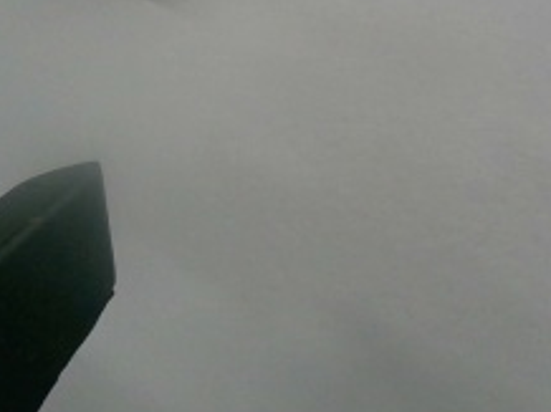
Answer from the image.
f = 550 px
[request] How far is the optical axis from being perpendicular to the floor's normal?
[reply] ~65 degrees.
